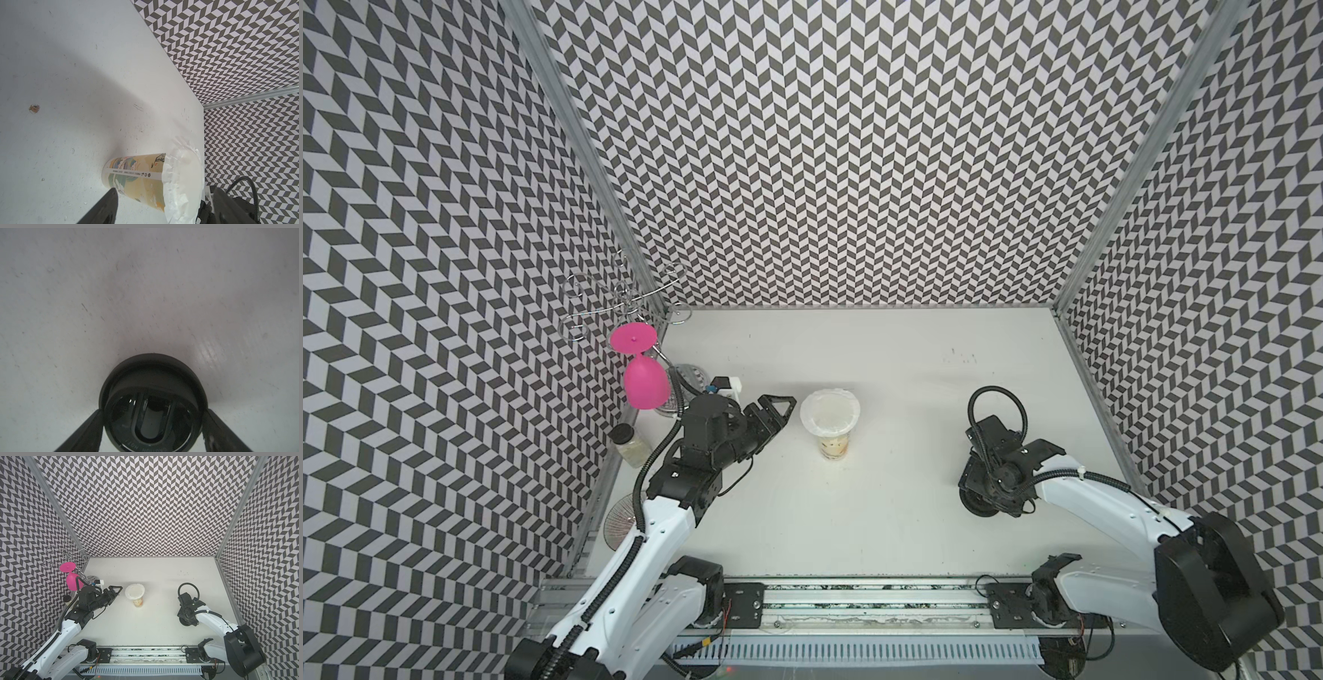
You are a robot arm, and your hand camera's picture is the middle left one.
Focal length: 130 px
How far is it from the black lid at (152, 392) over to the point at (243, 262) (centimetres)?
approx. 9.9 cm
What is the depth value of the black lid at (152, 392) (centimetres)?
approx. 8.0 cm
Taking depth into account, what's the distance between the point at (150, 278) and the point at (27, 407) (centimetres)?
approx. 15.4 cm
